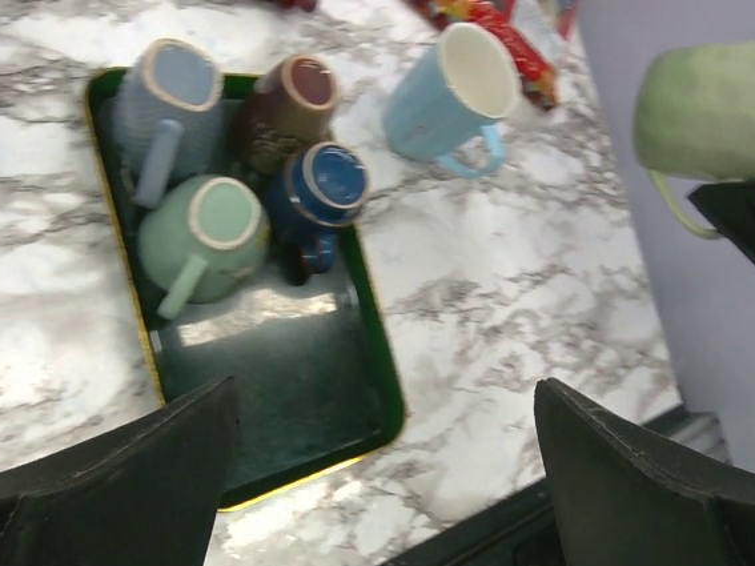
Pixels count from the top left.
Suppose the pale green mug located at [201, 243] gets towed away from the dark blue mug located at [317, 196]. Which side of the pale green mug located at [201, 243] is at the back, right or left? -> right
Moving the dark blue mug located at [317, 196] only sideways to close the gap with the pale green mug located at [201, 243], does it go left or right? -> left
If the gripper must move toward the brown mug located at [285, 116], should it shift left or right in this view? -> left
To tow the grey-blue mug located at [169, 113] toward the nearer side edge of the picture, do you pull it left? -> yes
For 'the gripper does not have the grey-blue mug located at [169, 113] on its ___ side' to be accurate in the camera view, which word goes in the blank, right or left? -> right
